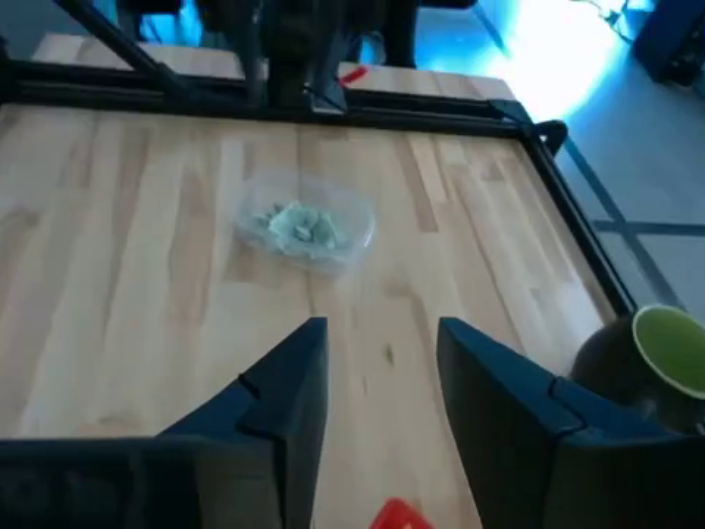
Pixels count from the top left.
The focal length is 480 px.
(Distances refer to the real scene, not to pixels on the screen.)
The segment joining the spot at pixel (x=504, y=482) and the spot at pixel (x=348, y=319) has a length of 401 mm.
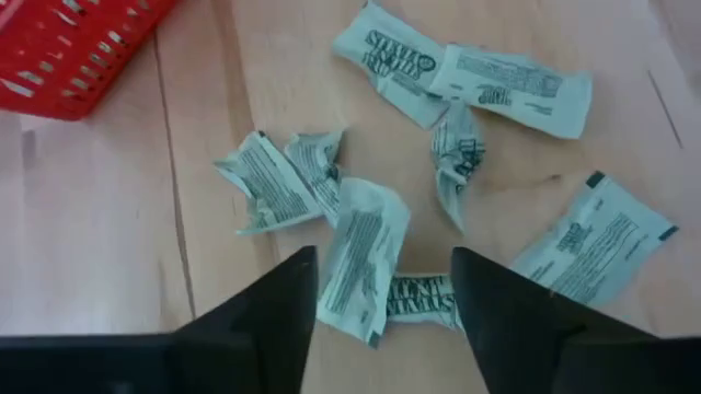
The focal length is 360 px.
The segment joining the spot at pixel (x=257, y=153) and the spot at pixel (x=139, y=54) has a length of 93 mm.
